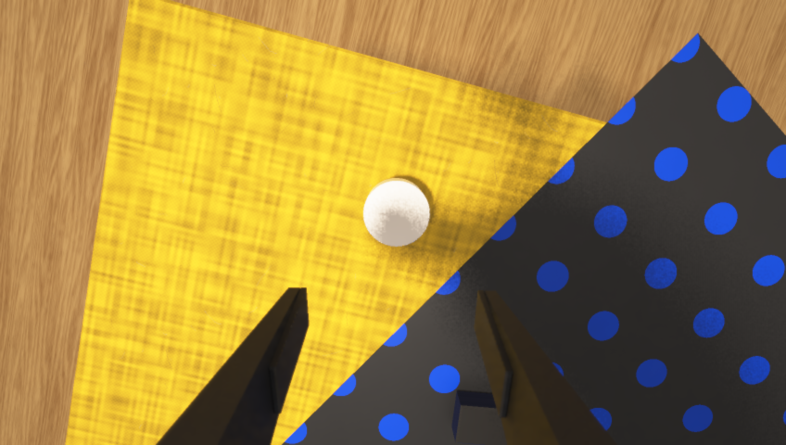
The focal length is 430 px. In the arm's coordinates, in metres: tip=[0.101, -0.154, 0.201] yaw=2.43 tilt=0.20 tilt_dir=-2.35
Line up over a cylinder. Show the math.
Cylinder: pixel (396, 212)
Going straight down, the gripper lands at: (390, 231)
Gap right in the image ≈ 0.004 m
Gap up in the image ≈ 0.011 m
Image right, in the arm's axes = (cos(yaw), sin(yaw)) = (cos(2.43), sin(2.43)) = (-0.757, 0.653)
Image up, in the arm's axes = (-sin(yaw), cos(yaw)) = (-0.653, -0.757)
Move = gap right × image right + gap up × image up = 0.004 × (-0.757, 0.653) + 0.011 × (-0.653, -0.757) = (-0.010, -0.006) m
New position = tip + move = (0.101, -0.154) + (-0.010, -0.006) = (0.091, -0.160) m
Distance to move = √((-0.010)² + (-0.006)²) = 0.012 m
Lined up already (within 0.02 m)? 0.012 < 0.02, so yes
